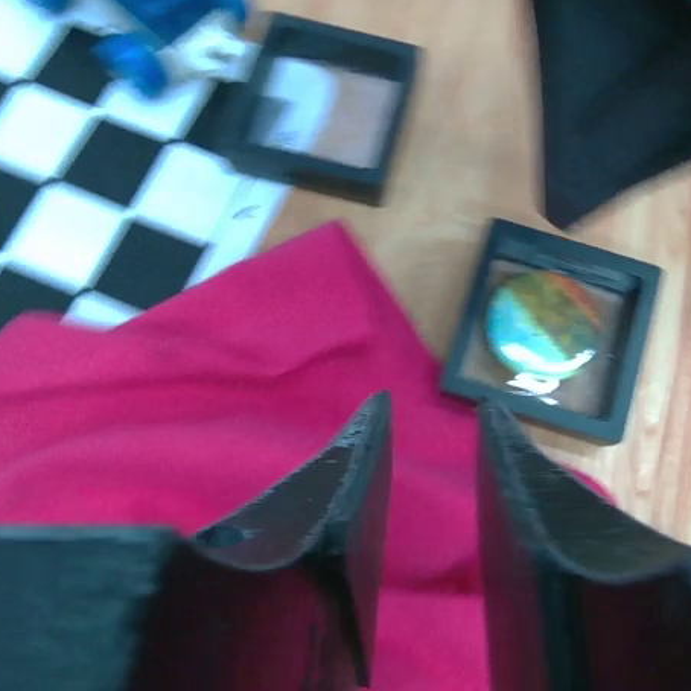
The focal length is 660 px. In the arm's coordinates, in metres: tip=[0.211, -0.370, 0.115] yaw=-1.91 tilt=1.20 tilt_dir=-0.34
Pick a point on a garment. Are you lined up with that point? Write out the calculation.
Garment: at (139, 423)
Spot straight below the gripper: (433, 455)
Gap right in the picture ≈ -0.104 m
Gap up in the picture ≈ 0.011 m
Picture right, in the arm's axes = (cos(yaw), sin(yaw)) = (cos(-1.91), sin(-1.91)) = (-0.333, -0.943)
Picture up, in the arm's axes = (-sin(yaw), cos(yaw)) = (0.943, -0.333)
Move = gap right · picture right + gap up · picture up = -0.104 · (-0.333, -0.943) + 0.011 · (0.943, -0.333) = (0.045, 0.094) m
Target = tip + move = (0.211, -0.370) + (0.045, 0.094) = (0.256, -0.276) m
Length of the move = √(0.045² + 0.094²) = 0.104 m
Lined up (within 0.02 m)? 0.104 ≥ 0.02, so no
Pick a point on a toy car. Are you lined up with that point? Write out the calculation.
Toy car: at (174, 2)
Spot straight below the gripper: (433, 455)
Gap right in the picture ≈ -0.100 m
Gap up in the picture ≈ 0.165 m
Picture right, in the arm's axes = (cos(yaw), sin(yaw)) = (cos(-1.91), sin(-1.91)) = (-0.333, -0.943)
Picture up, in the arm's axes = (-sin(yaw), cos(yaw)) = (0.943, -0.333)
Move = gap right · picture right + gap up · picture up = -0.100 · (-0.333, -0.943) + 0.165 · (0.943, -0.333) = (0.189, 0.039) m
Target = tip + move = (0.211, -0.370) + (0.189, 0.039) = (0.400, -0.331) m
Length of the move = √(0.189² + 0.039²) = 0.193 m
Lined up (within 0.02 m)? 0.193 ≥ 0.02, so no
